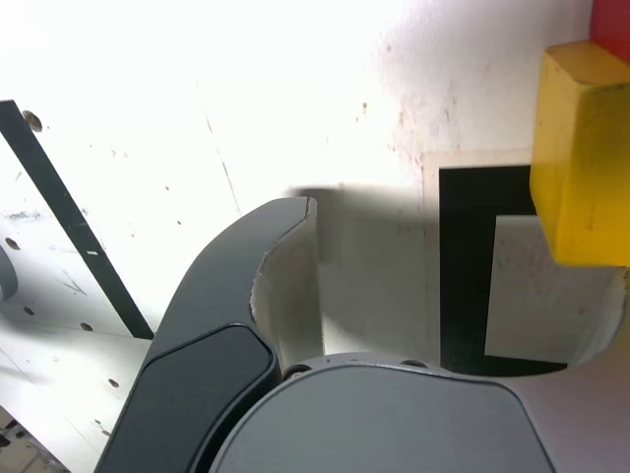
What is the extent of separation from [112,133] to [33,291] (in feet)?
0.530

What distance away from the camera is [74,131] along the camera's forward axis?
162 mm

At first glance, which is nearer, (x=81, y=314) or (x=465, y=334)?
(x=465, y=334)

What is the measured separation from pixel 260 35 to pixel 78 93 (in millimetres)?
83

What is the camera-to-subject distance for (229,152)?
0.145 m

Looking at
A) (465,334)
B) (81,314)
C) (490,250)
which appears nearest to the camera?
(490,250)

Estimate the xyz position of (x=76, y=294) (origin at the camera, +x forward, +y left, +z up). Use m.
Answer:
(0.239, 0.148, -0.036)

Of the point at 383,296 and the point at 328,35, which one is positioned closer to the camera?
the point at 328,35

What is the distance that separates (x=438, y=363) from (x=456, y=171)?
0.317ft

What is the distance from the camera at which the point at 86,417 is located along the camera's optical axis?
0.367 meters

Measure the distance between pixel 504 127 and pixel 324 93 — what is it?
5.5 centimetres

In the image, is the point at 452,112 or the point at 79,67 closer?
the point at 452,112

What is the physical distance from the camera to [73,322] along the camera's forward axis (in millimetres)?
262

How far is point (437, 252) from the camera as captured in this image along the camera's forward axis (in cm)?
14.3

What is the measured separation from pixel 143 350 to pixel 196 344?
0.686ft

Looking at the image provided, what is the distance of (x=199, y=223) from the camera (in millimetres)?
171

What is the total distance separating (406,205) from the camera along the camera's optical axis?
13.6cm

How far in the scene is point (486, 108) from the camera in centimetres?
11.0

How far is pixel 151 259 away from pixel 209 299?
0.127 m

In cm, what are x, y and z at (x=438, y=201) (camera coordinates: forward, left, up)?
(13.1, -4.3, 1.2)

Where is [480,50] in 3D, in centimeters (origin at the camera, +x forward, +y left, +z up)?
(10.3, -4.5, 5.0)

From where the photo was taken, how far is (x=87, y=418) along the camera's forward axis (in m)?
0.368

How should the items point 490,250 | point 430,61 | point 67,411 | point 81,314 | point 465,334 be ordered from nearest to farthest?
point 430,61, point 490,250, point 465,334, point 81,314, point 67,411
